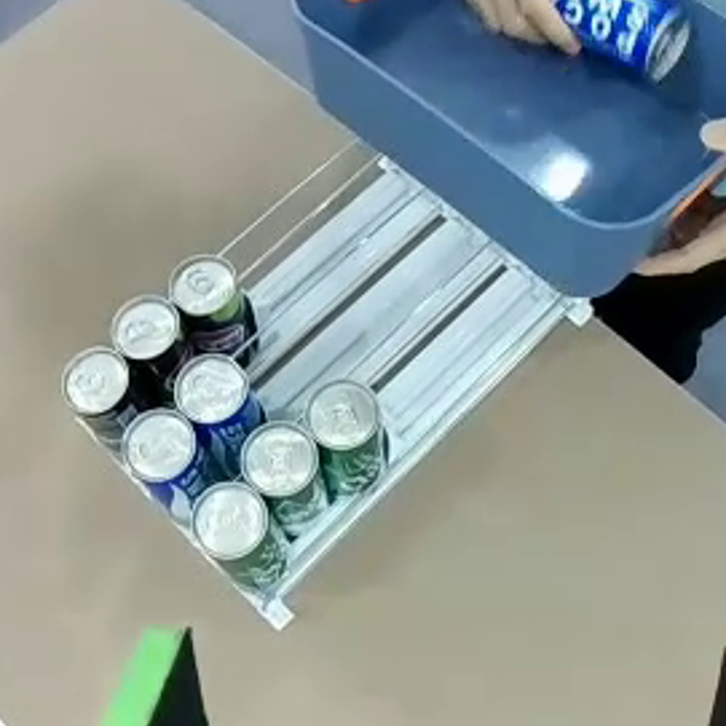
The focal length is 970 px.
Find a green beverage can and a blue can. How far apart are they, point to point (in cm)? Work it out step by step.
Green beverage can: pixel (237, 534), depth ≈ 61.4 cm
Blue can: pixel (617, 20), depth ≈ 58.7 cm
Difference across the image ≈ 41.5 cm
Depth difference = 61.4 - 58.7 = 2.7 cm
Distance = sqrt(difference across the image^2 + depth difference^2) = sqrt(41.5^2 + 2.7^2) = 41.6 cm
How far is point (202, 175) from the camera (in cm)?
87.9
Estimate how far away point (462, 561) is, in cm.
75.0
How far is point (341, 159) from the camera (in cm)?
88.6
